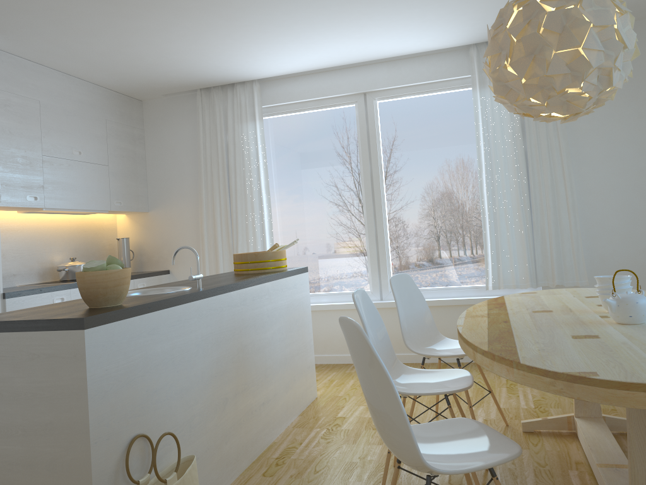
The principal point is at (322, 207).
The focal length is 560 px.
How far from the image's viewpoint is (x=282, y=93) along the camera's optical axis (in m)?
5.34

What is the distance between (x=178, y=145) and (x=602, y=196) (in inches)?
154

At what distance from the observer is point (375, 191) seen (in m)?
5.12

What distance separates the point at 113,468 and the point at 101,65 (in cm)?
357

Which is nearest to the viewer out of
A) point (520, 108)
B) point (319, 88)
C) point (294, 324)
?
point (520, 108)

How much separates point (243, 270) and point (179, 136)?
2338 millimetres

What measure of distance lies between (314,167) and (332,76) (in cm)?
86

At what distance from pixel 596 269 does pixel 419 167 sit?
168cm

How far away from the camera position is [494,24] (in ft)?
8.26

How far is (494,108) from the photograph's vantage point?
4.71 metres

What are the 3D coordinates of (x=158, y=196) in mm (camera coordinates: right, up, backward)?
(-1681, 113, -5690)

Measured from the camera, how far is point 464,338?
2.17 metres

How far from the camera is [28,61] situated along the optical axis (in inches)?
171

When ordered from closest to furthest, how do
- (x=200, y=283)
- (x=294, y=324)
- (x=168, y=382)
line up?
(x=168, y=382) → (x=200, y=283) → (x=294, y=324)

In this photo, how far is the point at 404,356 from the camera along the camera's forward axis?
4.93 m

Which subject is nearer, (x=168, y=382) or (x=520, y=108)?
(x=168, y=382)

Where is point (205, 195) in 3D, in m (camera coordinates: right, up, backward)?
(-1.15, 0.12, -5.48)

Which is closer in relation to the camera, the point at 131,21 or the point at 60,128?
the point at 131,21

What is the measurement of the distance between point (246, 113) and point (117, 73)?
1.20m

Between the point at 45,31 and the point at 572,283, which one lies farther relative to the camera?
the point at 572,283

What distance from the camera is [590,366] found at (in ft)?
5.25

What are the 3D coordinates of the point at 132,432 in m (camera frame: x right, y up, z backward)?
(-0.69, -0.82, -2.03)

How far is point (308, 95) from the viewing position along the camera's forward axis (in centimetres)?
527
